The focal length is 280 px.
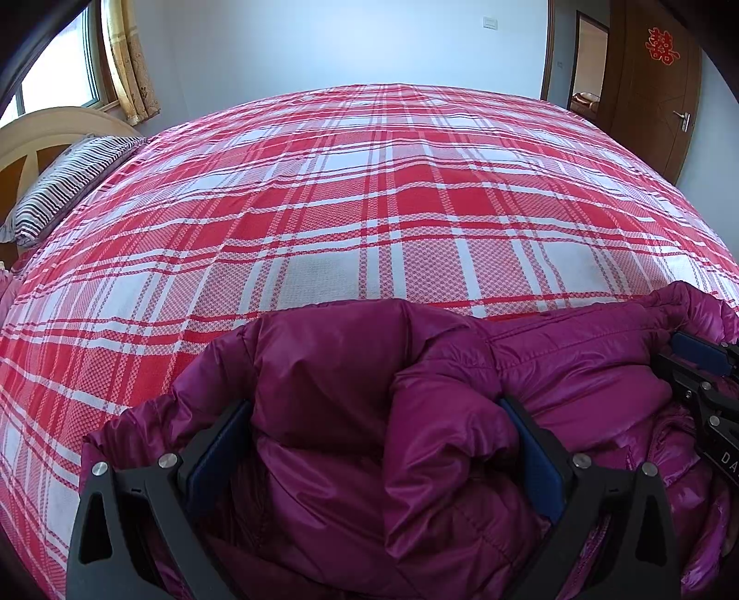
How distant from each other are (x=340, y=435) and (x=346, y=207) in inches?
5.78

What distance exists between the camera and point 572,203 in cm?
18.0

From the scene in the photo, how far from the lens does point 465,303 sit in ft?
0.408

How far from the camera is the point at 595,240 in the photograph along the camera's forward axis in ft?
0.496

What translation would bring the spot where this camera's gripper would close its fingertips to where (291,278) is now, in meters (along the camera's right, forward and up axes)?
(-0.041, 0.014, 0.056)

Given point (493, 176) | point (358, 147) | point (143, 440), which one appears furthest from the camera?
point (358, 147)

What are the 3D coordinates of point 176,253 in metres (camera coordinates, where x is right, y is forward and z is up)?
(-0.142, 0.168, 0.047)

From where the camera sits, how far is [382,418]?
0.086m

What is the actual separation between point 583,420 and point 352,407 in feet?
0.287

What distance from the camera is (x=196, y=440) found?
0.225 feet

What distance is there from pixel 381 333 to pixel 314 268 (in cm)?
7.3

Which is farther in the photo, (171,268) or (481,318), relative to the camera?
(171,268)

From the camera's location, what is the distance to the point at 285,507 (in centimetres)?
6.9

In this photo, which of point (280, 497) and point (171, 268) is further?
point (171, 268)

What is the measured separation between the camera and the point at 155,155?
0.431 meters

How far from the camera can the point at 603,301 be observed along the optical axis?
118mm

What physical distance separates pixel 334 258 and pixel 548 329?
0.368 feet

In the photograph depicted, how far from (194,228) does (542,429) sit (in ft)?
0.813

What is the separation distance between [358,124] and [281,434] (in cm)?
37.3

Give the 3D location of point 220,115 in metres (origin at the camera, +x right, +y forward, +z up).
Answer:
(-0.461, 0.614, 0.617)

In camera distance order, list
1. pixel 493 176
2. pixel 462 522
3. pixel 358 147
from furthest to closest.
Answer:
pixel 358 147 > pixel 493 176 > pixel 462 522

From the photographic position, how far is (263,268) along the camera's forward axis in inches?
5.93

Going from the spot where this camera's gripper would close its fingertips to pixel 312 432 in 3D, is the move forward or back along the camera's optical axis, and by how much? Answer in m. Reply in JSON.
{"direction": "back", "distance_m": 0.049}

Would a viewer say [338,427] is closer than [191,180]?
Yes

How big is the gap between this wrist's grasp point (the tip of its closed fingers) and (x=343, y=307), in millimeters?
54

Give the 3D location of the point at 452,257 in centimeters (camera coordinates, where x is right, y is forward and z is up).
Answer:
(4.3, 14.2, 3.1)

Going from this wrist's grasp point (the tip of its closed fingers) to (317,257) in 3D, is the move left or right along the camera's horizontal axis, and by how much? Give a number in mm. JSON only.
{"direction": "left", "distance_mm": 29}
